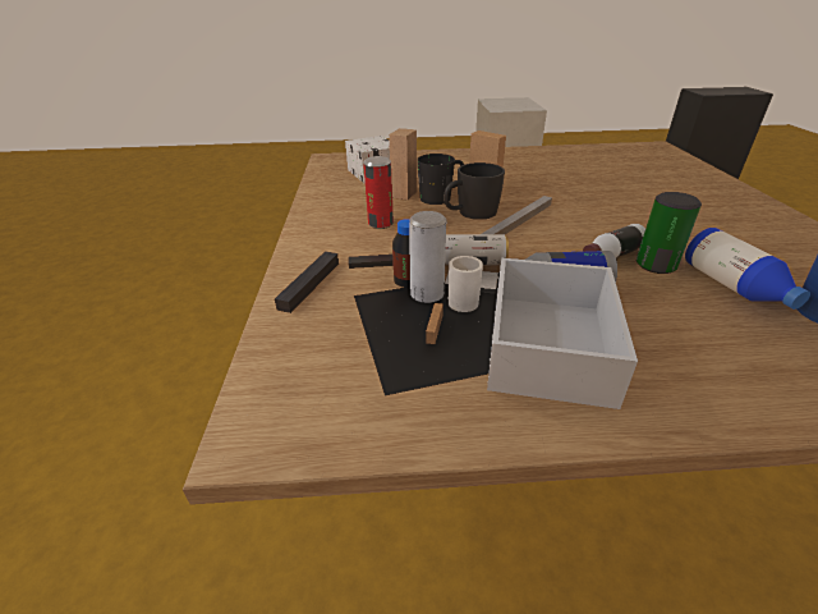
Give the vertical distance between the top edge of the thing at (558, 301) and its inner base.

6.8 cm

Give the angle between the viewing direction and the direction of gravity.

55 deg

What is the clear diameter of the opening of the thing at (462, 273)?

4.0 cm

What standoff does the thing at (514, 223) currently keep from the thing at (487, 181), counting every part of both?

4.2 cm

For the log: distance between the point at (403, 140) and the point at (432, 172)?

9.3 cm

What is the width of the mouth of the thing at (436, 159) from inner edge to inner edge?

8.0 cm

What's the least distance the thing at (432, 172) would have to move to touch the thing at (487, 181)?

2.9 cm

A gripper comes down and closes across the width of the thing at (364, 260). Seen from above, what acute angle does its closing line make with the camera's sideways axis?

85 deg

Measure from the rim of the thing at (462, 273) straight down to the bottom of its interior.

6.6 cm

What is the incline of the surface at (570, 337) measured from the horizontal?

0 deg

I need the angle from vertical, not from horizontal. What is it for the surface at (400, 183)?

0 deg

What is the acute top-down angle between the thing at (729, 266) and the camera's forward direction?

16 deg

